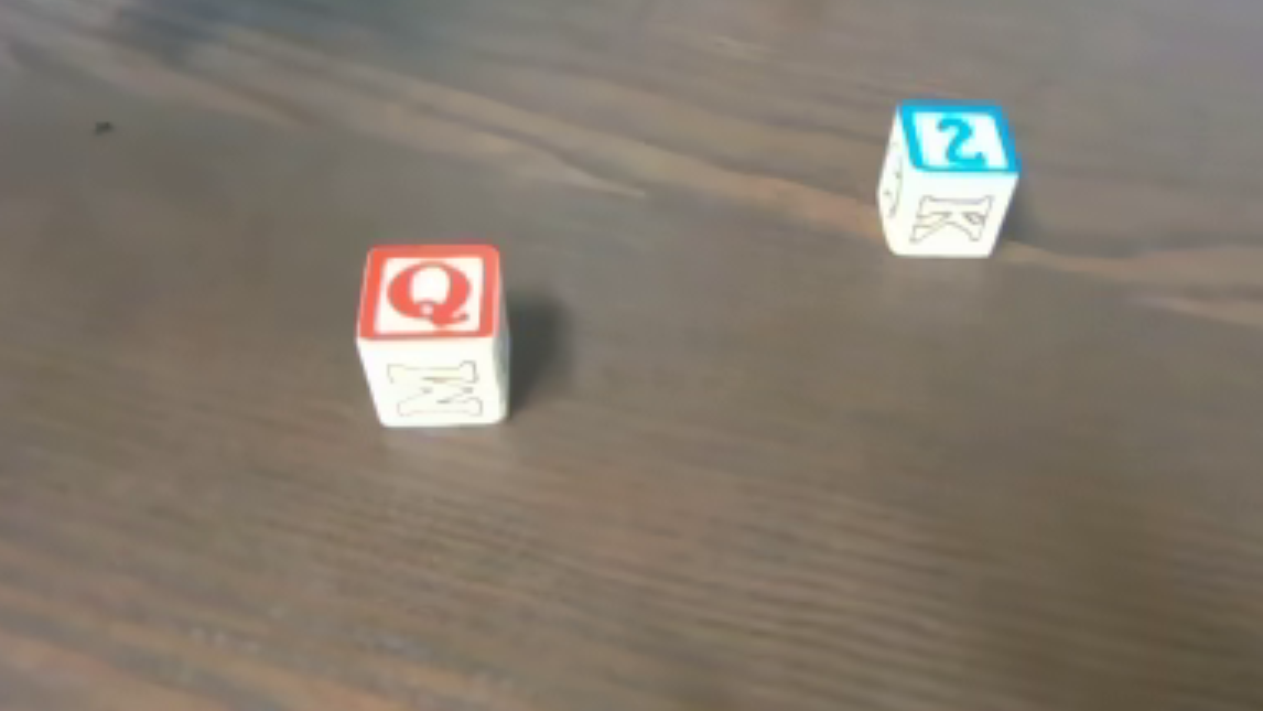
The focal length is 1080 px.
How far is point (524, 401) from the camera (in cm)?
26.3
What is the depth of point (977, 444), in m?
0.27
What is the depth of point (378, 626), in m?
0.23
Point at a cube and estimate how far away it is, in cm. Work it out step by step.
Location: (431, 335)
Edges: (433, 246), (433, 424)
Apparent size = 424 - 246 = 178 px
Physical size ≈ 4.1 cm
Distance = focal length · physical size / apparent size = 1080 · 4.1 / 178 = 24.9 cm
